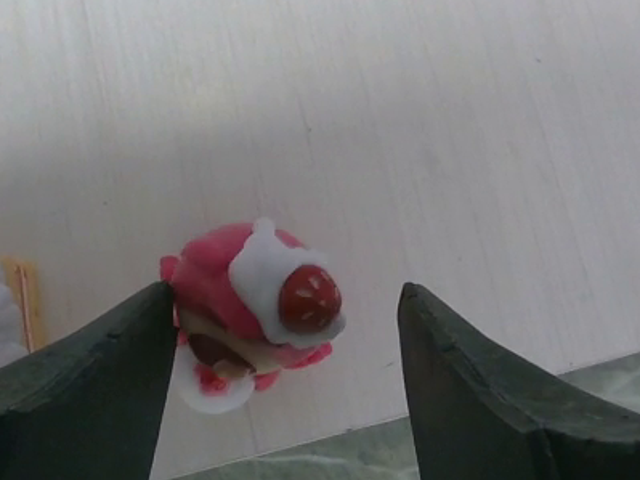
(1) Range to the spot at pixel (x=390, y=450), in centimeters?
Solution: 24.7 cm.
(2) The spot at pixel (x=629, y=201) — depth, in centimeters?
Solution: 20.8 cm.
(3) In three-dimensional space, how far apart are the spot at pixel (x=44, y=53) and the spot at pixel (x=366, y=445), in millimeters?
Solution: 179 mm.
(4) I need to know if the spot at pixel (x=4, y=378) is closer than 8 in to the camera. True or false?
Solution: True.
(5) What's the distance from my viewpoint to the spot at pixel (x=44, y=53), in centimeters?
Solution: 18.4 cm.
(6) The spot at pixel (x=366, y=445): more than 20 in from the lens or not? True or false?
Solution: False.
